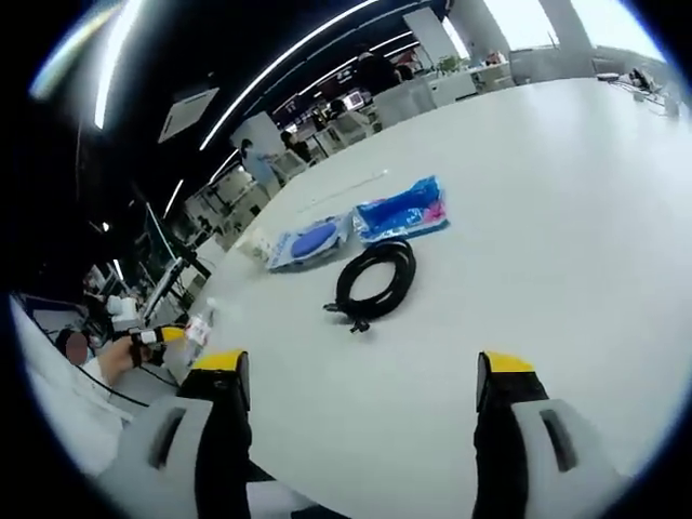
Passing an item from the spot of the bottle seen at (198, 328) to the spot of the blue packets seen at (402, 210), which image direction does it move: right or left?
(A) right
(B) left
A
If every pixel's x is replaced by image width minus x, does the blue packets seen at (402, 210) then sit to the left or right of the bottle seen at (198, 328)?
(A) right
(B) left
B
If each object's y is its pixel distance from the top edge of the image, which is nearer zero, the bottle seen at (198, 328) or the blue packets seen at (402, 210)?
(A) the blue packets
(B) the bottle
A
